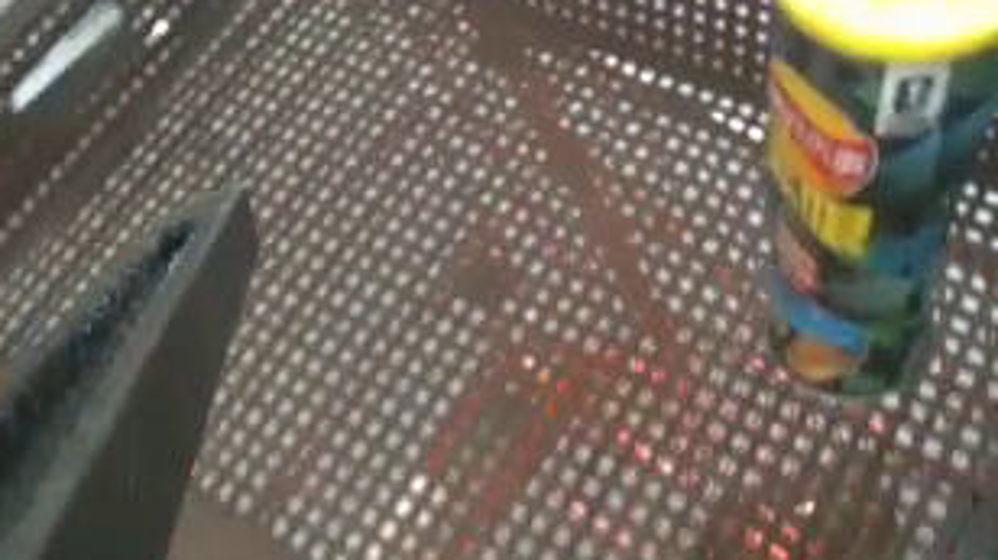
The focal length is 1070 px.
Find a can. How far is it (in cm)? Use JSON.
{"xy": [876, 150], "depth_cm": 29.1}
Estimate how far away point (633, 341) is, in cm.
45.1
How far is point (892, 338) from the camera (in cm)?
38.3
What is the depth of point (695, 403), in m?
0.434
